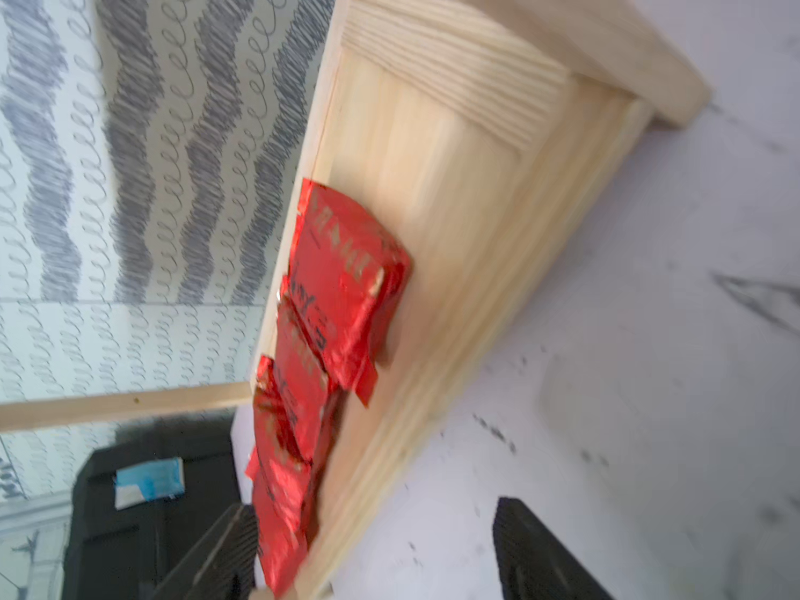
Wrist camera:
Q1. In this image, how far are the gripper's fingertips from the red foil tea bag at [350, 264]? (Unit: m) Answer in a sentence.
A1. From the end effector fingertips to the red foil tea bag at [350, 264] it is 0.080 m.

Q2. left shift needed to align gripper with the red packet at [307, 387]? (yes/no)
A2. Yes

Q3. Does the TCP fall short of the red packet at [307, 387] after 0.1 m along its heading? (yes/no)
A3. No

